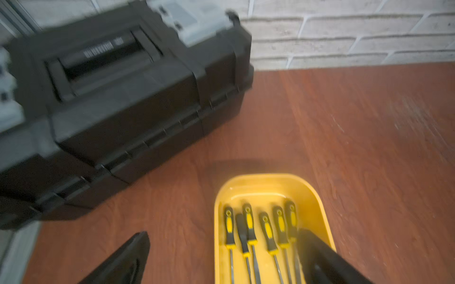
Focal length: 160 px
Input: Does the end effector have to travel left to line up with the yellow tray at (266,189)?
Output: no
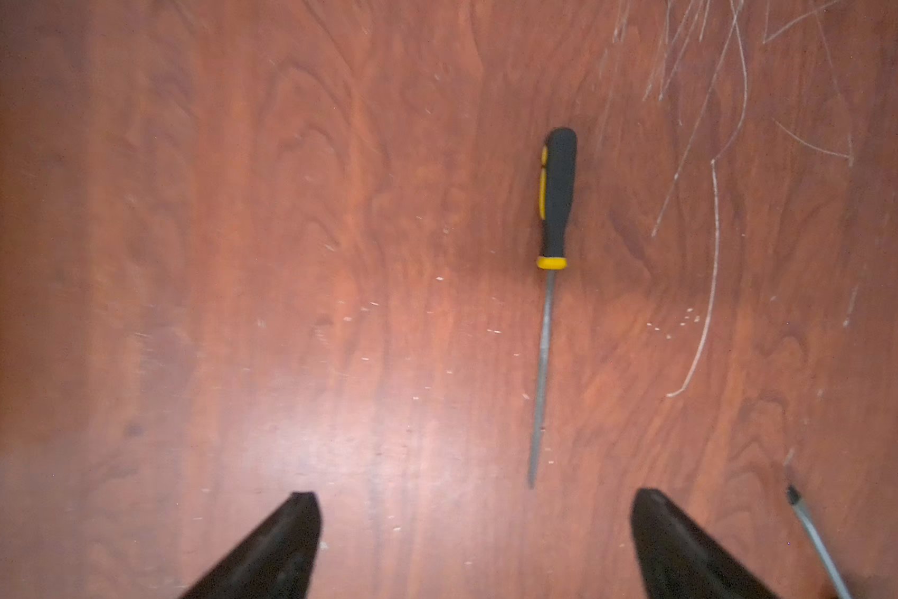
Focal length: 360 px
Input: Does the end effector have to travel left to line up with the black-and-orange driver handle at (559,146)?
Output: no
